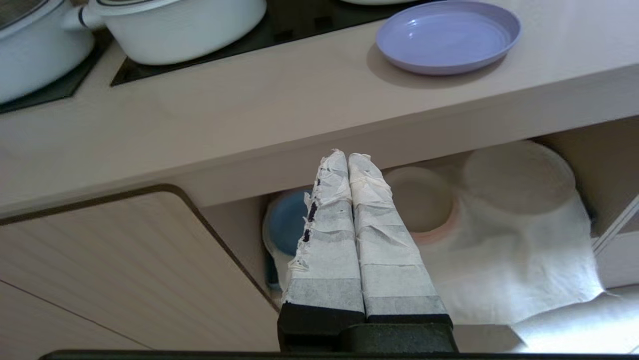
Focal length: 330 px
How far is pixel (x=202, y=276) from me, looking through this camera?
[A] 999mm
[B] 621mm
[B]
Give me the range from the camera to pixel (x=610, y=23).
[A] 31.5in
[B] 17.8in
[B]
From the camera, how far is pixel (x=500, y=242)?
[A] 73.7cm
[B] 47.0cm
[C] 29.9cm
[A]
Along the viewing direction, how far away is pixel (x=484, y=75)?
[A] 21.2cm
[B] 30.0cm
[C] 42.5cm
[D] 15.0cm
[C]
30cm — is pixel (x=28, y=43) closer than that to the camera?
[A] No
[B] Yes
[A]
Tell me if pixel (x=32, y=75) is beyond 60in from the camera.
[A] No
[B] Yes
[A]
